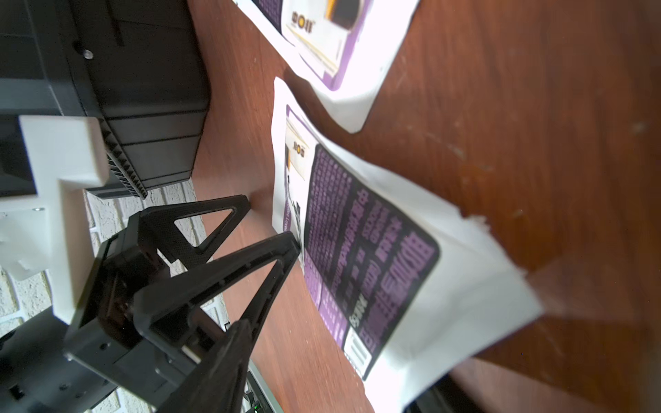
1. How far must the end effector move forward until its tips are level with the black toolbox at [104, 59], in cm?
15.1
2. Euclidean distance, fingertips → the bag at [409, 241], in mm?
54
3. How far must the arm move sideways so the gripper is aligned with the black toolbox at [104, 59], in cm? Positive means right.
-17.5
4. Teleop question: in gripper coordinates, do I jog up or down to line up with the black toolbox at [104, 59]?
up
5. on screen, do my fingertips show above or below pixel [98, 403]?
above
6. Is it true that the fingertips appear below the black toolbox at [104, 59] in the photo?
yes
